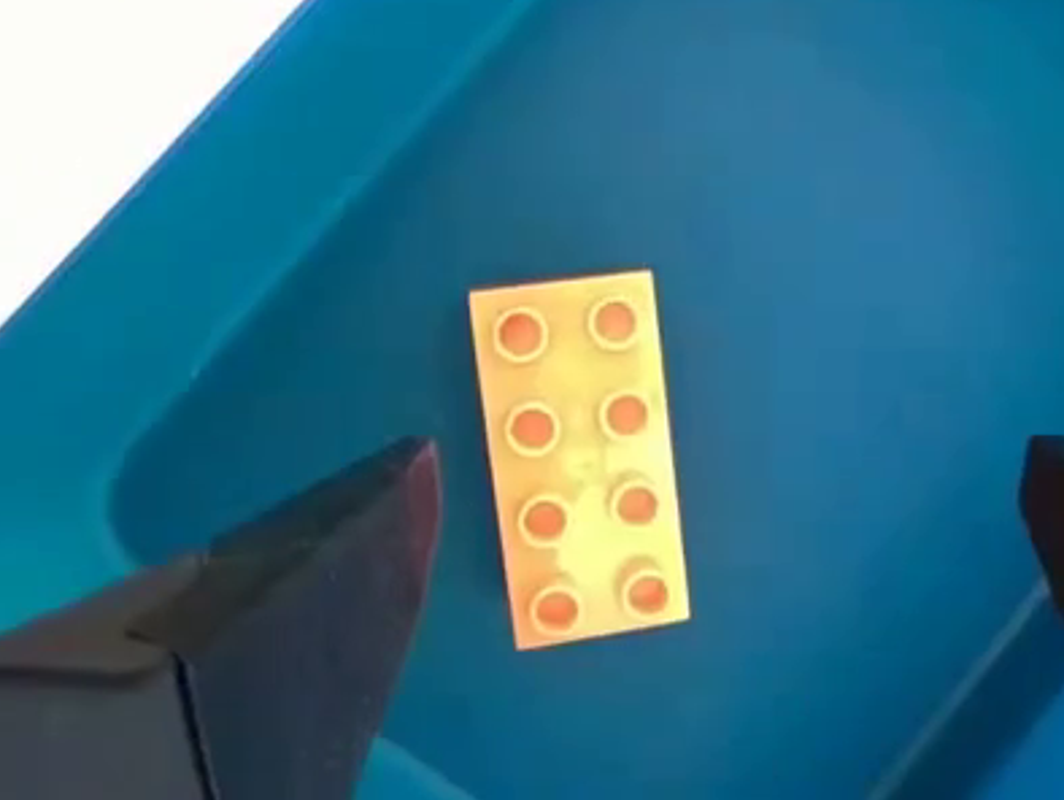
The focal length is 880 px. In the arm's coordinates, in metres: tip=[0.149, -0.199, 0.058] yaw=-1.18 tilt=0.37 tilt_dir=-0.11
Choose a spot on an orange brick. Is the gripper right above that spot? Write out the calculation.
Orange brick: at (581, 458)
Where the gripper would land: (663, 417)
Offset right in the image ≈ -0.013 m
Offset up in the image ≈ -0.006 m
Image right, in the arm's axes = (cos(yaw), sin(yaw)) = (cos(-1.18), sin(-1.18)) = (0.381, -0.925)
Image up, in the arm's axes = (-sin(yaw), cos(yaw)) = (0.925, 0.381)
Move = offset right × image right + offset up × image up = -0.013 × (0.381, -0.925) + (-0.006) × (0.925, 0.381) = (-0.011, 0.010) m
New position = tip + move = (0.149, -0.199) + (-0.011, 0.010) = (0.138, -0.189) m
Distance to move = √((-0.011)² + 0.010²) = 0.015 m
Lined up (within 0.02 m)? 0.015 < 0.02, so yes
